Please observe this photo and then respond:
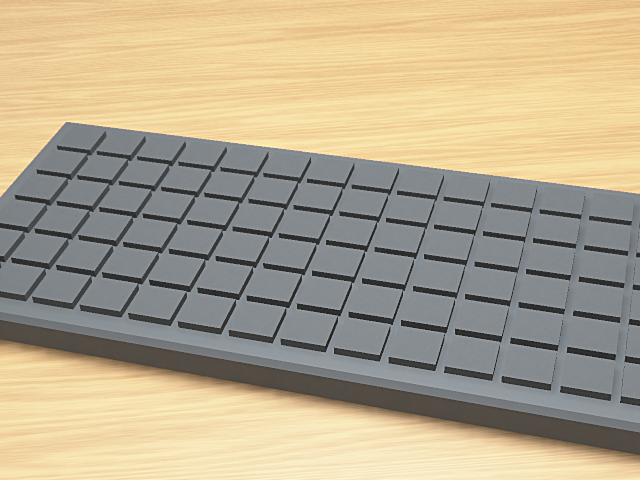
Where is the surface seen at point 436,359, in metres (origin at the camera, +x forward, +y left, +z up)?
(0.374, -0.039, -0.040)

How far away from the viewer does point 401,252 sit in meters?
0.421

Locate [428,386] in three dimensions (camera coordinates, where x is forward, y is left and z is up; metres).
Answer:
(0.368, -0.036, -0.048)

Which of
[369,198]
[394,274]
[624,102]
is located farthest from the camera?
[624,102]

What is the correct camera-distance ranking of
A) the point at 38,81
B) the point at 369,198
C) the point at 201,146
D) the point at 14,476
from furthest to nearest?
the point at 38,81
the point at 201,146
the point at 369,198
the point at 14,476

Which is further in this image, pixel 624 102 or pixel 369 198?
pixel 624 102

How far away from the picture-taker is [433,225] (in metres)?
0.437

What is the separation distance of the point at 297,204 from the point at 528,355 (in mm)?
120

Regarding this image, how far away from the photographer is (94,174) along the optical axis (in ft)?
1.541

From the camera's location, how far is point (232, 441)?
1.217ft

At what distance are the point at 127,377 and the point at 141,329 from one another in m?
0.018

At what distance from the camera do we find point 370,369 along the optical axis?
375 mm

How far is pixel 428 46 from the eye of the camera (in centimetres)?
58.3

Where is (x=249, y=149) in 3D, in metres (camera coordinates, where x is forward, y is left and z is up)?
(0.480, 0.030, 0.039)

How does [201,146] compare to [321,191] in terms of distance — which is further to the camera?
[201,146]

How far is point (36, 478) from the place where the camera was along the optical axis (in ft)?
1.187

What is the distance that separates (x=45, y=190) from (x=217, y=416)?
139 millimetres

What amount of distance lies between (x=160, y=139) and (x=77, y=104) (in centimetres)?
8.1

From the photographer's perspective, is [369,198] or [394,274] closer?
[394,274]

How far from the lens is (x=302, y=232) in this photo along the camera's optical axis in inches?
17.01

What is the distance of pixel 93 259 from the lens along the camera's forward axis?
0.424 metres

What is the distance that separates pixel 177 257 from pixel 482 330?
0.389ft

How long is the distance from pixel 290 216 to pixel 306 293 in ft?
0.156
